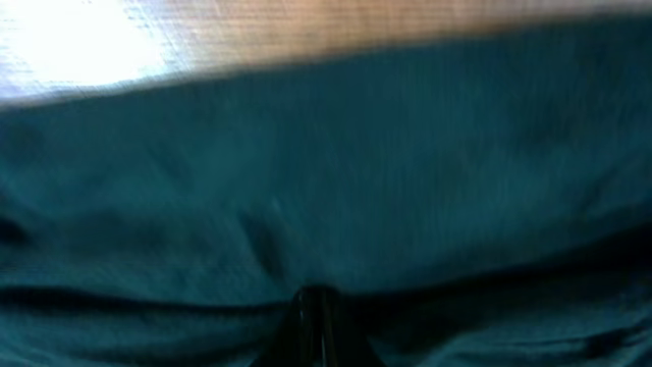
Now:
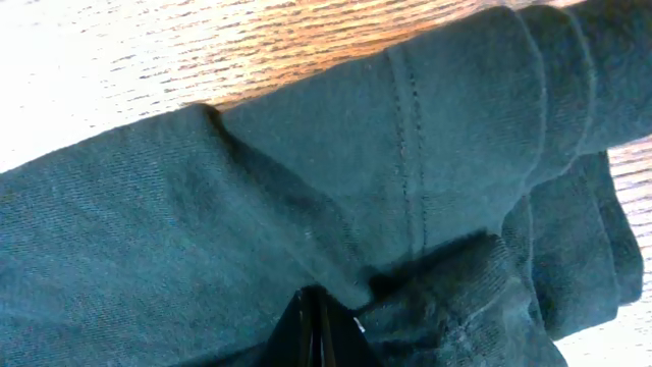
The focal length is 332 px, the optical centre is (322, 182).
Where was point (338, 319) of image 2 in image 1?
on the gripper
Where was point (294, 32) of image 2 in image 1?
out of view
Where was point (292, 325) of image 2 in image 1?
on the gripper
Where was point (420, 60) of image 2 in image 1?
moved
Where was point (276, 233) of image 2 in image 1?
moved
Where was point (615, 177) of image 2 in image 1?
out of view
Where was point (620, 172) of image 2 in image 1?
out of view
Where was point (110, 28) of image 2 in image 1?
out of view
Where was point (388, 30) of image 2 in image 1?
out of view
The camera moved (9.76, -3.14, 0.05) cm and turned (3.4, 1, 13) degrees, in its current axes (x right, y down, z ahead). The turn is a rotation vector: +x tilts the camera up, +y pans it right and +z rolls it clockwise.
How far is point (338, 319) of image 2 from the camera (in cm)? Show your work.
In image 1: it moves with the camera, so can't triangulate
Depth ≈ 7.2 cm
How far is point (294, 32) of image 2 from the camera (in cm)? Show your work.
In image 1: out of view, so can't triangulate
Depth ≈ 8.0 cm
